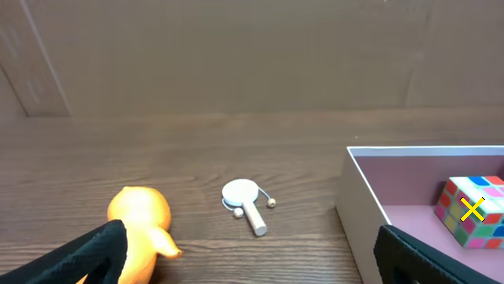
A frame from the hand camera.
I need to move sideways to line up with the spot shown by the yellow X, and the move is 23 centimetres to the right.
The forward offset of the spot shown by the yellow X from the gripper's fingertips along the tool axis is 14 centimetres.
